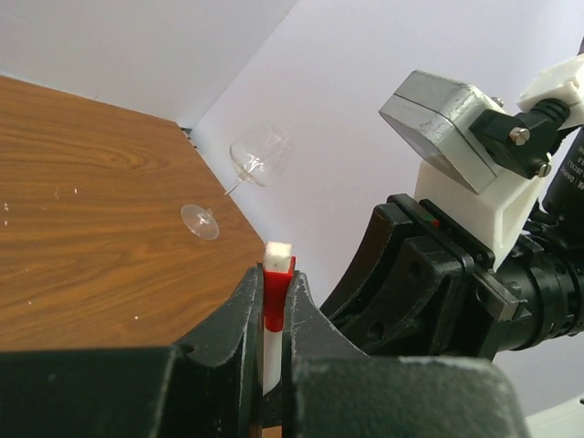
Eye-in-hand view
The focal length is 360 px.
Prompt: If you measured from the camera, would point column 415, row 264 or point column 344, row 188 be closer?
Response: point column 415, row 264

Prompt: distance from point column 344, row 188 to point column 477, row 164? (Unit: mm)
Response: 621 mm

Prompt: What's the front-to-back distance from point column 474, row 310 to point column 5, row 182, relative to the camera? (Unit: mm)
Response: 259 mm

